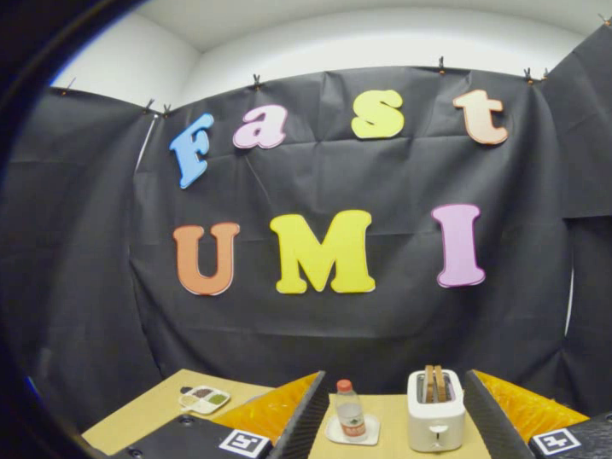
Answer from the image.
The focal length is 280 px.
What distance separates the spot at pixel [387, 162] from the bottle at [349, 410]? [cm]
85.5 cm
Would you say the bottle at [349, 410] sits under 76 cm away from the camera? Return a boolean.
true
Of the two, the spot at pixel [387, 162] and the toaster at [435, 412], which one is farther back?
the spot at pixel [387, 162]
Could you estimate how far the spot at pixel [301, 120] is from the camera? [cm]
102.1 cm
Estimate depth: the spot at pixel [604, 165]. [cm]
40.6 cm
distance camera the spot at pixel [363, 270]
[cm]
86.3 cm
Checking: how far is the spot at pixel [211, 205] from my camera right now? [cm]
106.2 cm
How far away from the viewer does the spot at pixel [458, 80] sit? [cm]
87.7 cm
